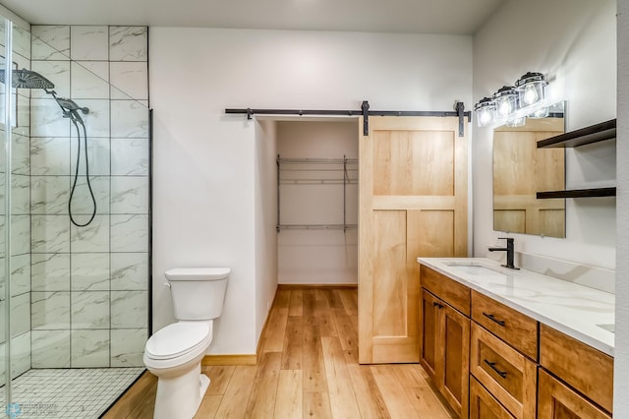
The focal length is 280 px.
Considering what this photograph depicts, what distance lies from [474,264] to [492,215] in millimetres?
423

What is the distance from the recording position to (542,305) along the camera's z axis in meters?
1.15

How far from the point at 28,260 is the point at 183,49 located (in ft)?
6.34

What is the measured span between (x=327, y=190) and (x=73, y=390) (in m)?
3.41

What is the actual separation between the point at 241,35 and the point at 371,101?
1217 millimetres

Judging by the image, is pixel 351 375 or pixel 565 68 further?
pixel 351 375

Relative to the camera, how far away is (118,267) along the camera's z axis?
2.26 m

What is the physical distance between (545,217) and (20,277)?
11.0 ft

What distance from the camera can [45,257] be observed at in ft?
6.71

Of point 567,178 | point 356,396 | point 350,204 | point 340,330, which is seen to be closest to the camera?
point 567,178

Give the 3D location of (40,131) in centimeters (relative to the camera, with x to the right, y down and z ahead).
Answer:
(-189, -54, 192)

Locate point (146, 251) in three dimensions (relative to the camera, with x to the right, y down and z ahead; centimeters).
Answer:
(-138, 34, 228)

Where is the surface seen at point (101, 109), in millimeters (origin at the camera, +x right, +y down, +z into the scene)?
(-1689, -792, 2199)

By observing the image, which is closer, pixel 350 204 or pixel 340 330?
pixel 340 330

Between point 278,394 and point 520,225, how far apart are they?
2.02 meters

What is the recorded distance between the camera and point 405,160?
234 centimetres

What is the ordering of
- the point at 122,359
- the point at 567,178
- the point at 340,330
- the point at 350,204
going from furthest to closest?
the point at 350,204 > the point at 340,330 > the point at 122,359 > the point at 567,178

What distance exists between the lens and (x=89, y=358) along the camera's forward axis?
2191mm

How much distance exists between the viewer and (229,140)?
7.57ft

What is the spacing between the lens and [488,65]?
2184 mm

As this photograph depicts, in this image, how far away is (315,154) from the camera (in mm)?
4262

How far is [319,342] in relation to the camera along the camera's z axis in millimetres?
2646

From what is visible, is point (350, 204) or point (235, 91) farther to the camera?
point (350, 204)
